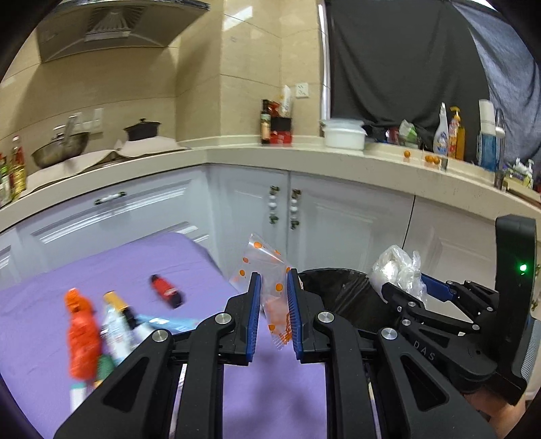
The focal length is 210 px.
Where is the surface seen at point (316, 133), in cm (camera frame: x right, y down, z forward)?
(23.2, -51.4, 103.6)

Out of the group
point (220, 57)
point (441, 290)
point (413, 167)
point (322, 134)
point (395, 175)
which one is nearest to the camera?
point (441, 290)

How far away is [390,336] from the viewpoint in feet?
0.20

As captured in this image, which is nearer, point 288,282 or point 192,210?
point 288,282

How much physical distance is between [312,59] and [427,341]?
1282mm

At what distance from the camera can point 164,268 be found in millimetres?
321

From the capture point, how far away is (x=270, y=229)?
0.69 meters

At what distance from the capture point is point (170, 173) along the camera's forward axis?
0.68 meters

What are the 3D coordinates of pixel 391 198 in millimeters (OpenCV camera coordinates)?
(266, -65, 415)

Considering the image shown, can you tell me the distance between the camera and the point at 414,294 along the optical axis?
0.524 ft

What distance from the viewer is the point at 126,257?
0.34 metres

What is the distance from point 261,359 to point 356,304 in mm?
310

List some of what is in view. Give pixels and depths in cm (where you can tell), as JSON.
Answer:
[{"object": "red canister", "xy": [166, 290], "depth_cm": 24.3}, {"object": "blurred tube", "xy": [116, 324], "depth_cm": 17.6}, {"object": "orange packet", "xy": [80, 333]}, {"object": "purple-covered tabletop", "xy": [118, 260], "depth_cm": 33.0}, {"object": "orange-dotted clear wrapper", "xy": [267, 269]}]

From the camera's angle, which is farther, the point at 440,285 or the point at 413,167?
the point at 413,167

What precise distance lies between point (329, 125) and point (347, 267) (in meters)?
0.56

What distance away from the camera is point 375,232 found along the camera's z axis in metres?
0.47

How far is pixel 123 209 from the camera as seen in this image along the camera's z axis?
575 millimetres

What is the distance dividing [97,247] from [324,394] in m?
0.75
